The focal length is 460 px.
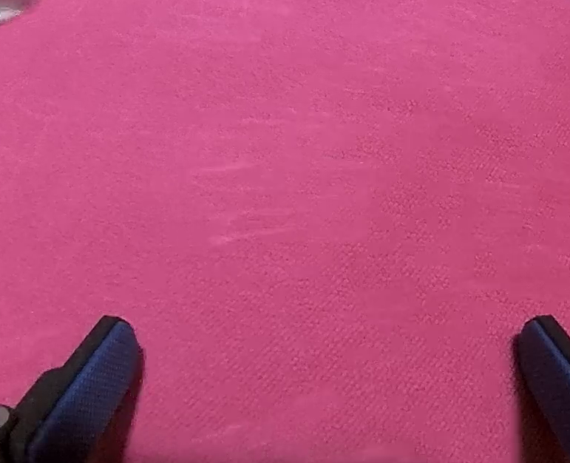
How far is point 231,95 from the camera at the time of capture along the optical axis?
0.166m

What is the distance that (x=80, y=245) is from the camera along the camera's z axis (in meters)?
0.138

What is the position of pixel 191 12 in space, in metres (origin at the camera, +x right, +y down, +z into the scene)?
(-0.050, -0.110, 0.210)

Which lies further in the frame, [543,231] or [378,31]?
[378,31]

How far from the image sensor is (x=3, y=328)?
12.4cm

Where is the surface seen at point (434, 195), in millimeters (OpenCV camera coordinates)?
(43, -10, 127)

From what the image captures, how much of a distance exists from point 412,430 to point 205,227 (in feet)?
0.264

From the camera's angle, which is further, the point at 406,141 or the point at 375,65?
the point at 375,65

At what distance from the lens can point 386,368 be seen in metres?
0.103

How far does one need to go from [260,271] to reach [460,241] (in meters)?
0.055

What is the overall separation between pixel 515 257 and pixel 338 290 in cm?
4.9

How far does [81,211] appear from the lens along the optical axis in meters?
0.146

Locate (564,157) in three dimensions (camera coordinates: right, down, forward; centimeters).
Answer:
(9.0, -2.2, 12.6)

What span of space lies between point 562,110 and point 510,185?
0.144 ft

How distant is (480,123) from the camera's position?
0.456 ft

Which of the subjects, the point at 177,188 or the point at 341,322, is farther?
the point at 177,188

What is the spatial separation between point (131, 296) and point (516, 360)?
0.104 m

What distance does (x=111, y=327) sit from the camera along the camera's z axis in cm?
10.3

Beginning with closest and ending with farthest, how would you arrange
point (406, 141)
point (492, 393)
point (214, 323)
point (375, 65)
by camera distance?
point (492, 393), point (214, 323), point (406, 141), point (375, 65)

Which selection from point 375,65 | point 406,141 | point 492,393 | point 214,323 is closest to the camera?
point 492,393

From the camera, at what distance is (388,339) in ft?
0.351

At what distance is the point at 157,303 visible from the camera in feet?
0.401

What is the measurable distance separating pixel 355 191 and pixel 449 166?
0.030 metres
